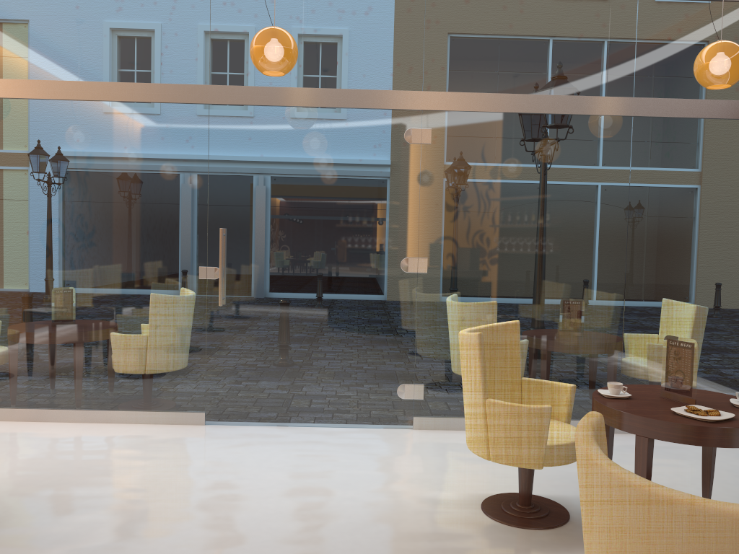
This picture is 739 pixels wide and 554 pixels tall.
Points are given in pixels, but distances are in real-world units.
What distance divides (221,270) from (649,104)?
3.54m

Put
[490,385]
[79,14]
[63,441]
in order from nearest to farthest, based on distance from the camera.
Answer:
[490,385] → [63,441] → [79,14]

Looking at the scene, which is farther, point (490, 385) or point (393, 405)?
point (393, 405)

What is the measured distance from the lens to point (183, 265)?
4.97 metres

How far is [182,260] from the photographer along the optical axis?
4.97 meters

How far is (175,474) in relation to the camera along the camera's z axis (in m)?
3.97

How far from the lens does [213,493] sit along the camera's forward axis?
368 cm

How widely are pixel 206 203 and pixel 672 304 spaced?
3738 mm

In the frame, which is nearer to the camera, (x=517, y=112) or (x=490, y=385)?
(x=490, y=385)

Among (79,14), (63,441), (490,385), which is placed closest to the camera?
(490,385)

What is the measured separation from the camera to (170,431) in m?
4.86

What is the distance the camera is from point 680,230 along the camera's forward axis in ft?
16.5

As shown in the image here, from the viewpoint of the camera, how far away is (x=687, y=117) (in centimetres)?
497

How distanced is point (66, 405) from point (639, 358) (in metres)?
4.53

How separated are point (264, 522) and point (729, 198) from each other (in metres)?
4.21

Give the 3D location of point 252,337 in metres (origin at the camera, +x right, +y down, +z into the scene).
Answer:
(-0.91, 0.48, 5.01)

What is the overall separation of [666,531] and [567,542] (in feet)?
7.00

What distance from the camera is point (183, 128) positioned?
492 centimetres

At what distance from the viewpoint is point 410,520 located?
3389 millimetres

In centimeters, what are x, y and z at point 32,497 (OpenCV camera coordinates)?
(-188, 123, 356)

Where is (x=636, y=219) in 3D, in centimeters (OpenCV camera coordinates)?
(209, -45, 501)

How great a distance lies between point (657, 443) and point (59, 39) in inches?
216
